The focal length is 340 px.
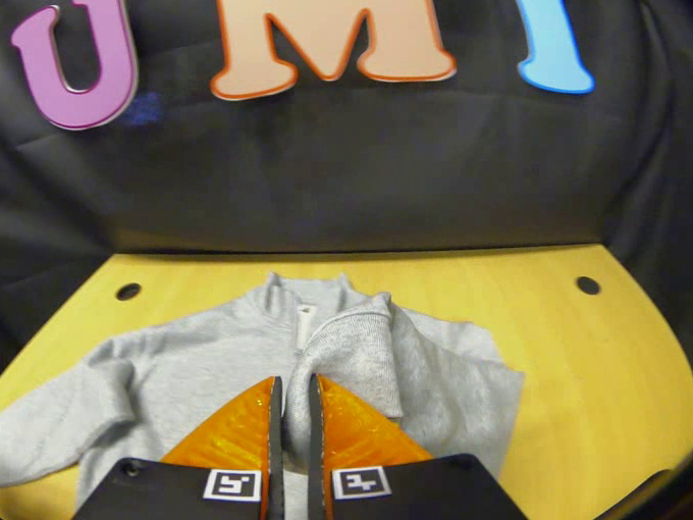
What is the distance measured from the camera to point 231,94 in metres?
0.417

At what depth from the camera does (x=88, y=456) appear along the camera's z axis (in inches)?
8.65

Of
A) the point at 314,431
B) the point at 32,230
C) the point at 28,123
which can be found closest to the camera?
the point at 314,431

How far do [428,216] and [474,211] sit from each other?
92 mm

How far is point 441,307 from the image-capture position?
498 millimetres

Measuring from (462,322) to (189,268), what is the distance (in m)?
0.507

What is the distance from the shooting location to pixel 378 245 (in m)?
0.613

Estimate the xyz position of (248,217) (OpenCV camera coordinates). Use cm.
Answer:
(-17.4, -8.5, 56.1)

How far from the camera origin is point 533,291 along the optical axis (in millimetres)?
517

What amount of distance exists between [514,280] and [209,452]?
583 mm

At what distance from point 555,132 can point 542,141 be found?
0.042 metres

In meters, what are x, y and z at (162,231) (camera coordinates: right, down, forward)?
(-0.356, -0.060, 0.566)

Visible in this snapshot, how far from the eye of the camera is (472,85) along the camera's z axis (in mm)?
440

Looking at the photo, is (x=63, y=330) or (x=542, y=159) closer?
(x=63, y=330)

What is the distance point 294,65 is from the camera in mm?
402

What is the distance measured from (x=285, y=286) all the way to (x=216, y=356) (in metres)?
0.179

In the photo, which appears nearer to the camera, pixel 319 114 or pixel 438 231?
pixel 319 114

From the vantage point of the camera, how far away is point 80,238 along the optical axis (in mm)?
539

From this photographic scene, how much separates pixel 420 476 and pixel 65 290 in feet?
2.729

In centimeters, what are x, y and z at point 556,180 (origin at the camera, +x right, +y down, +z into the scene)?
(43.2, -16.8, 54.4)

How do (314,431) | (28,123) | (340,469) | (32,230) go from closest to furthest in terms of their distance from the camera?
(340,469) → (314,431) → (28,123) → (32,230)

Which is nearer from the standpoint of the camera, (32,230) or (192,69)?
(192,69)

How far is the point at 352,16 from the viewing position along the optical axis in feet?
1.176
